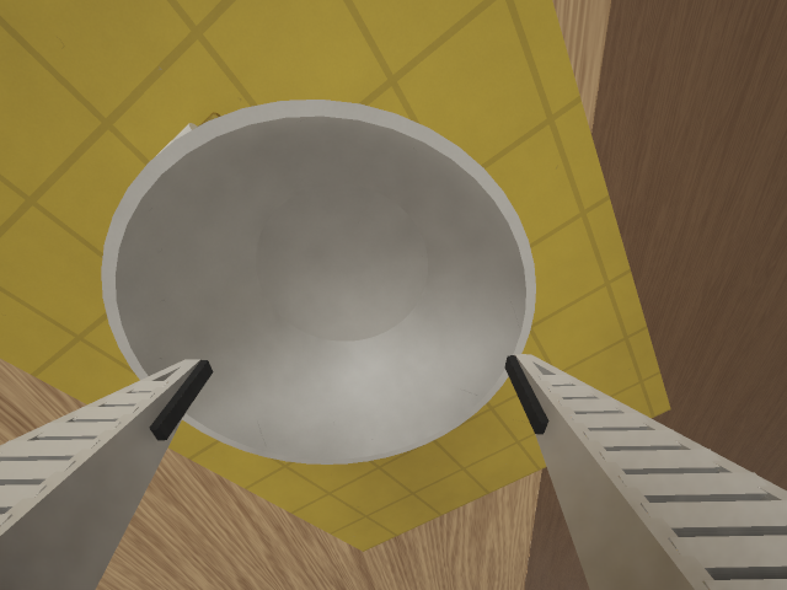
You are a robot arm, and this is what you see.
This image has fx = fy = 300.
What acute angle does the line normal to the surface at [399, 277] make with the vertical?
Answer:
0°
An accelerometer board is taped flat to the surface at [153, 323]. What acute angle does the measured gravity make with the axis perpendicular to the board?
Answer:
83°
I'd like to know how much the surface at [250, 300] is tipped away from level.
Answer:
48°
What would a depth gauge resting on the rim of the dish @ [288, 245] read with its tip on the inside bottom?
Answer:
0.059 meters
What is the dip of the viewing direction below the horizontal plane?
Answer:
61°
